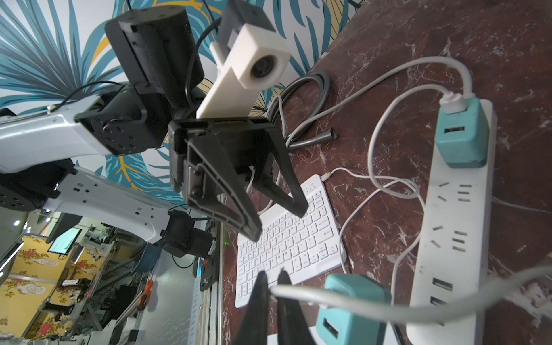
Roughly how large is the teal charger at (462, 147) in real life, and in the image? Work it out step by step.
Physical size ~ 4.9 cm
Edges: (462, 111), (462, 168)
Size in pixels = 168 - 111 = 57 px
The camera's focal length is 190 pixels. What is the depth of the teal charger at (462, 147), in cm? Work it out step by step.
Depth = focal length * physical size / size in pixels = 190 * 4.9 / 57 = 16.3 cm
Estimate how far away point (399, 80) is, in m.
0.310
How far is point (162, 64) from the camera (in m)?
0.177
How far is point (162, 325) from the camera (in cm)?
56.6
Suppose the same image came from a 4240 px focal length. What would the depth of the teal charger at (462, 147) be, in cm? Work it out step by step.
Depth = focal length * physical size / size in pixels = 4240 * 4.9 / 57 = 364.5 cm
